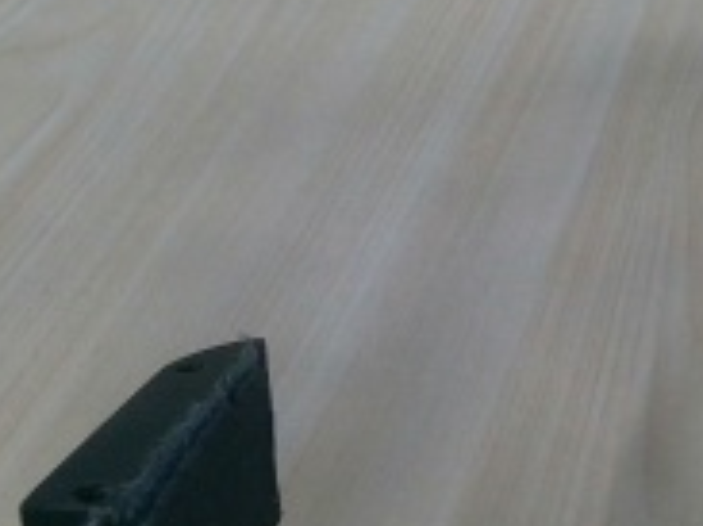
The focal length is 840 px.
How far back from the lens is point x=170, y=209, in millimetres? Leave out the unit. 195
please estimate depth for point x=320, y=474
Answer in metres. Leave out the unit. 0.154
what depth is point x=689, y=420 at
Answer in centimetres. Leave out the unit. 15.1
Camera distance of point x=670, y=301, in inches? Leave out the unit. 6.6
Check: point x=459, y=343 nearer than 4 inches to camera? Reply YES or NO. NO.
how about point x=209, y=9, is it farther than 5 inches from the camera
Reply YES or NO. YES.
